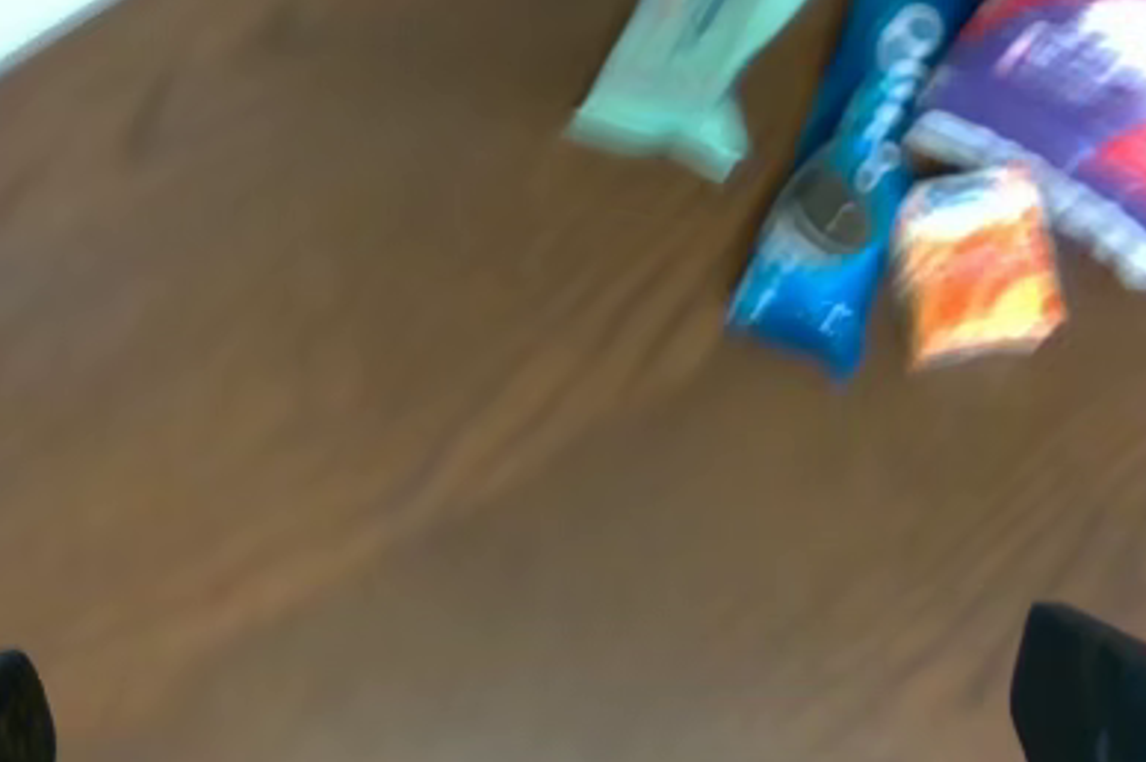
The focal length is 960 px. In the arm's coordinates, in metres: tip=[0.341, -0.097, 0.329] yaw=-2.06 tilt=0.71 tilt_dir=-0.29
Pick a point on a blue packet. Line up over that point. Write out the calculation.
Blue packet: pixel (816, 270)
Going straight down, the gripper lands at: (632, 638)
Offset right in the picture ≈ 0.083 m
Offset up in the picture ≈ 0.153 m
Picture right, in the arm's axes = (cos(yaw), sin(yaw)) = (cos(-2.06), sin(-2.06)) = (-0.470, -0.883)
Picture up, in the arm's axes = (-sin(yaw), cos(yaw)) = (0.883, -0.470)
Move = offset right · picture right + offset up · picture up = 0.083 · (-0.470, -0.883) + 0.153 · (0.883, -0.470) = (0.096, -0.145) m
Goal = tip + move = (0.341, -0.097) + (0.096, -0.145) = (0.437, -0.242) m
Length of the move = √(0.096² + (-0.145)²) = 0.174 m
Lined up before moving (within 0.02 m)? 0.174 ≥ 0.02, so no
